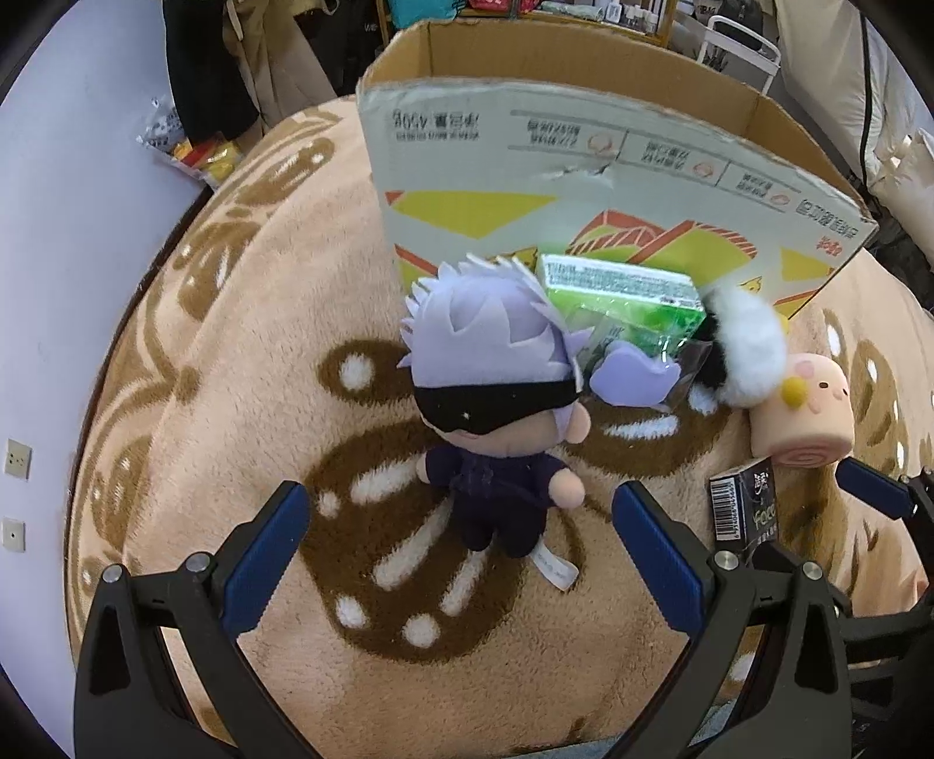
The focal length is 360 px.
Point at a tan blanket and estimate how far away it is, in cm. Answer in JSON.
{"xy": [251, 372], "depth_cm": 17.5}
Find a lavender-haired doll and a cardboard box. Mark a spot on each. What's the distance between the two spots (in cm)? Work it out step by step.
Lavender-haired doll: pixel (497, 380), depth ≈ 10.7 cm
Cardboard box: pixel (523, 138), depth ≈ 9.2 cm
Gap across the image ≈ 7.5 cm
Depth gap = 10.7 - 9.2 = 1.5 cm
Total distance = √(gap across the image² + depth gap²) = √(7.5² + 1.5²) = 7.6 cm
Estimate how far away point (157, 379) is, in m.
0.19
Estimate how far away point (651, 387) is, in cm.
14.0
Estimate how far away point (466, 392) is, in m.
0.11
